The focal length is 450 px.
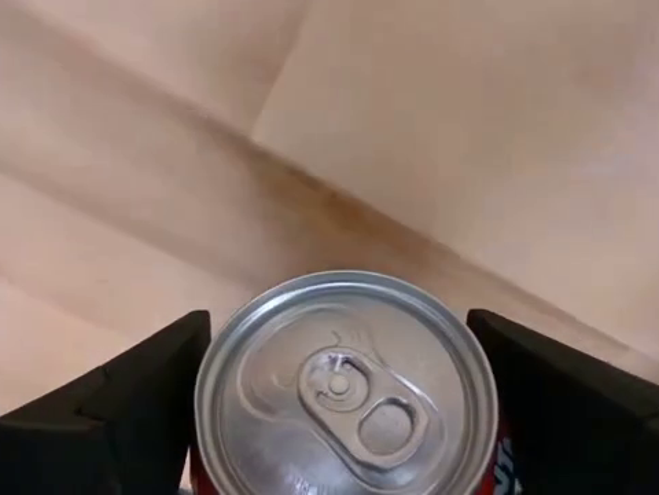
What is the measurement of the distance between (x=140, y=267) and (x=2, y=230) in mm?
44

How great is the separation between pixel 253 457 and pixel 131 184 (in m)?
0.08

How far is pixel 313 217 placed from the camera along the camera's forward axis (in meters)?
0.12

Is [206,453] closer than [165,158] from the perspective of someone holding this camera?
Yes

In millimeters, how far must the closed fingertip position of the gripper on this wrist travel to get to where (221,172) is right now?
50

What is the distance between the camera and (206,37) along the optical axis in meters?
0.09

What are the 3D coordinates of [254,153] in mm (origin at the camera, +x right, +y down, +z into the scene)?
(-18, -23, 109)

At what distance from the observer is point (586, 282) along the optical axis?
12.4cm

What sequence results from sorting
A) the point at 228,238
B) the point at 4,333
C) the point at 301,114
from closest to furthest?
the point at 301,114 → the point at 228,238 → the point at 4,333

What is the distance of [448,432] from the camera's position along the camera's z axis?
3.17 inches

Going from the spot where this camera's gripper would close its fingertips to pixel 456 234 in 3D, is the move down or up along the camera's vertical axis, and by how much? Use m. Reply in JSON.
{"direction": "up", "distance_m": 0.023}

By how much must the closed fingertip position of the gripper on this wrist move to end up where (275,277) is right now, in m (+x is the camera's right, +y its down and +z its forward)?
(-0.020, -0.010, 0.023)

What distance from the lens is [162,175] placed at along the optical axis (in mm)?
114

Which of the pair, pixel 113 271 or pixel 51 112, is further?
pixel 113 271

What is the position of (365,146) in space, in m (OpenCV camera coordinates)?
(0.008, -0.024, 0.105)

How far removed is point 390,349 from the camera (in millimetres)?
86

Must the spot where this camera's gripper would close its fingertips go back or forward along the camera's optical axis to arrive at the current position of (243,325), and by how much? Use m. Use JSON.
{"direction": "back", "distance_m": 0.023}

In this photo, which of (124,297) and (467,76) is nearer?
(467,76)

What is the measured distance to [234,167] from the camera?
0.11 metres

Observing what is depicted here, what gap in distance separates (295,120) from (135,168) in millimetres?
45

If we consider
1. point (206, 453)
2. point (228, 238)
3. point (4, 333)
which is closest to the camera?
point (206, 453)

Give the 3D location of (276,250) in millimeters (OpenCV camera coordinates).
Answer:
(-15, 1, 126)

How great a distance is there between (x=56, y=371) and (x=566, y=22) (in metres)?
0.20

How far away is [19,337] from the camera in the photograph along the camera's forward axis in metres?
0.16

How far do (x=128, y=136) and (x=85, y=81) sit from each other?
0.01 metres

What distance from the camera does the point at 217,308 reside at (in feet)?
0.47
